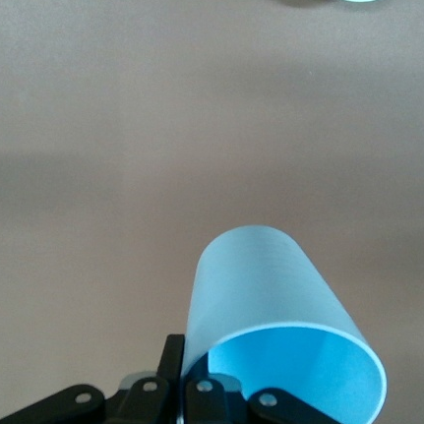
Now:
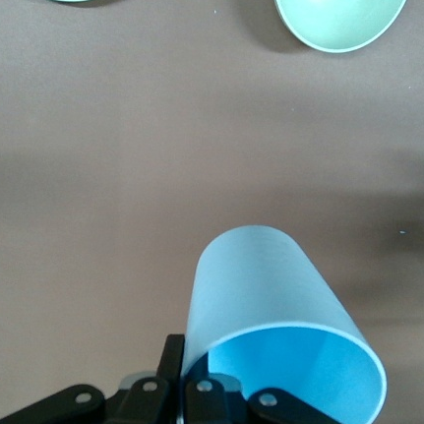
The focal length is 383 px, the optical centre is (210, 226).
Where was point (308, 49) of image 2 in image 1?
[328, 0]
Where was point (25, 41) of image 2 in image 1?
[7, 5]
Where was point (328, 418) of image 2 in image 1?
on the gripper
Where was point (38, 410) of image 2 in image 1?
on the gripper
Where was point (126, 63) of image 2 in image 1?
[122, 26]
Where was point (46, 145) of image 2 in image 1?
[39, 123]
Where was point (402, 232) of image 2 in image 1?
out of view
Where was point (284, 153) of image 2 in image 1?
[301, 123]
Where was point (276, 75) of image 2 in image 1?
[292, 34]
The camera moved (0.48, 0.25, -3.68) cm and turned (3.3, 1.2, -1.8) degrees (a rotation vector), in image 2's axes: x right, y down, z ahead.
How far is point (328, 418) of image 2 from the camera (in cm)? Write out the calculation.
Match in image 1: it moves with the camera, so can't triangulate
Estimated depth ≈ 10.1 cm
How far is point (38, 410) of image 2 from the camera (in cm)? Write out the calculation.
Match in image 1: it moves with the camera, so can't triangulate
Estimated depth ≈ 10.4 cm
